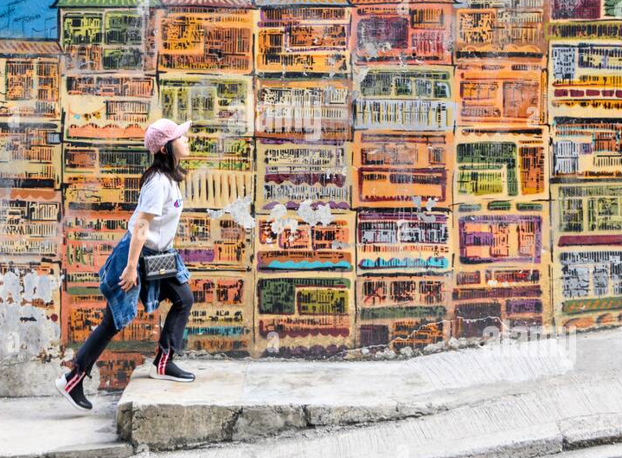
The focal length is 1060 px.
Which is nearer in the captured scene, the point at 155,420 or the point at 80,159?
the point at 155,420

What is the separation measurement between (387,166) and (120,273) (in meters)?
2.09

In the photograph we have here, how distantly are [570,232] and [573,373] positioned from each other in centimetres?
117

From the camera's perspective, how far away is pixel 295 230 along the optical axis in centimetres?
749

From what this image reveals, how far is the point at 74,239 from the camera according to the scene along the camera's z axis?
293 inches

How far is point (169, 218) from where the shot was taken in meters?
6.54

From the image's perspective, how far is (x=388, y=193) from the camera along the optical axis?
7.48 m

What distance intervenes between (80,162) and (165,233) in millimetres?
1205

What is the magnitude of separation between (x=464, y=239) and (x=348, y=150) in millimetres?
1026

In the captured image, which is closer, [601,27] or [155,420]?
[155,420]

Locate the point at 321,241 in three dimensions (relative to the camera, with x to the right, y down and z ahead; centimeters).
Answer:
(7, 8, 750)

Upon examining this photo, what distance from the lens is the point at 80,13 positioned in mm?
7299

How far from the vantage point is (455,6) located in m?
7.40

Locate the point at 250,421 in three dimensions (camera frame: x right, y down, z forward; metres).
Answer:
(-0.36, 1.12, 6.29)

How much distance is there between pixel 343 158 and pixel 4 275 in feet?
8.26

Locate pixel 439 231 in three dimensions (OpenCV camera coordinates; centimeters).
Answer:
(90, 2, 752)

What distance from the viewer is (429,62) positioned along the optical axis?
293 inches

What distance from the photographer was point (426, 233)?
752 cm

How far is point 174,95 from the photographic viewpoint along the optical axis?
738 centimetres

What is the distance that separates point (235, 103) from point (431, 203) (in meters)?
1.54
